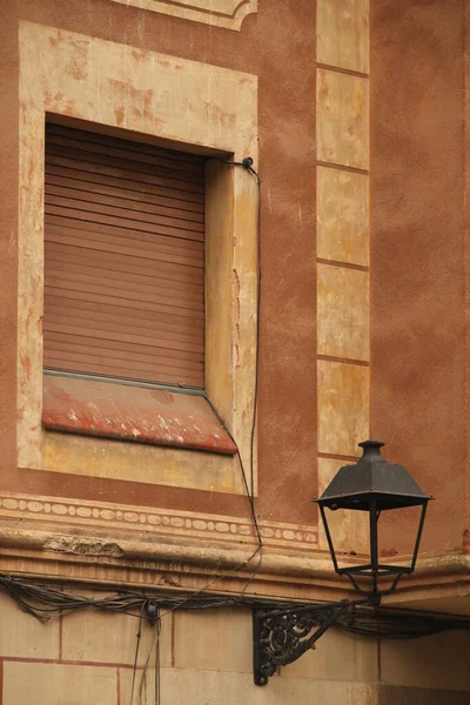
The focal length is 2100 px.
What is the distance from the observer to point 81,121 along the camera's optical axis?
13812mm

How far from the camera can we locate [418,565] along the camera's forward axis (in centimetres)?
1370

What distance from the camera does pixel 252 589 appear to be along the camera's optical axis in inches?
540

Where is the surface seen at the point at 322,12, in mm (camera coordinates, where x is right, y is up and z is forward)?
(623, 2421, 14930)

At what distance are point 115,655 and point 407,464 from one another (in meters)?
2.47

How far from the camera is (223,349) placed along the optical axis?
46.6 ft

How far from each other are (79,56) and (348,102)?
2.17 metres

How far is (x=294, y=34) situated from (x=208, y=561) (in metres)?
3.85

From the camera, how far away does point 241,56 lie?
47.7ft

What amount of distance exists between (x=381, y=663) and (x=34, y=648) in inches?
107

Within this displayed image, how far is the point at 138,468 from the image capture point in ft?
44.5

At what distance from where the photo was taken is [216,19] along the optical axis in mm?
14445

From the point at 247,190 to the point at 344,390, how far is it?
154 centimetres

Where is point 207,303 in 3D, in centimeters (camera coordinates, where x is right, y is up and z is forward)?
(-19, 34, 1441)

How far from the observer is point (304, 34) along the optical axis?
584 inches

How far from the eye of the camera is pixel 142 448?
13.6m

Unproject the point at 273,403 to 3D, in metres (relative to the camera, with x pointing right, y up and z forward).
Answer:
(0.26, -0.35, 14.27)

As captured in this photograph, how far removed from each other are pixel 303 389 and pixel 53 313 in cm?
186
